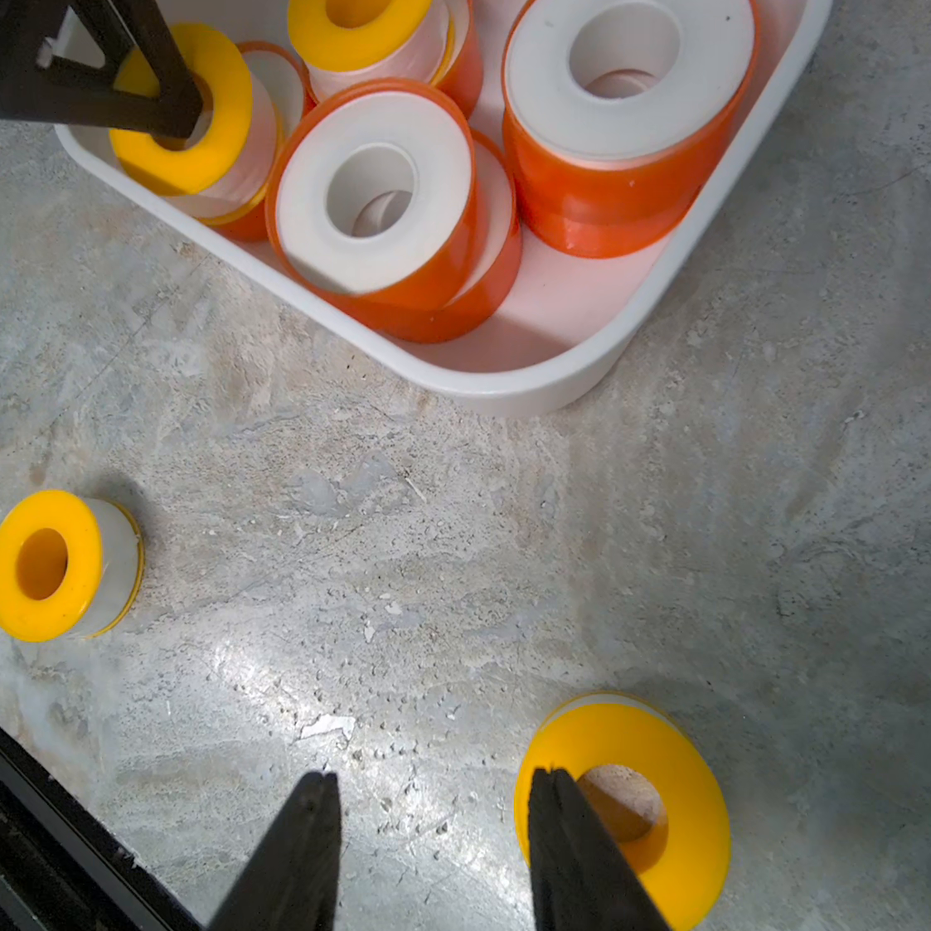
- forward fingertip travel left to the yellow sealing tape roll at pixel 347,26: 19.7 cm
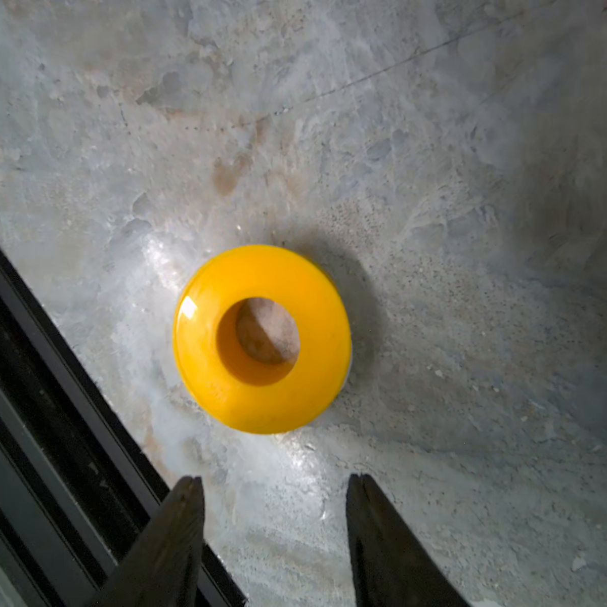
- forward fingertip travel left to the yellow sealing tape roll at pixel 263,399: 2.3 cm
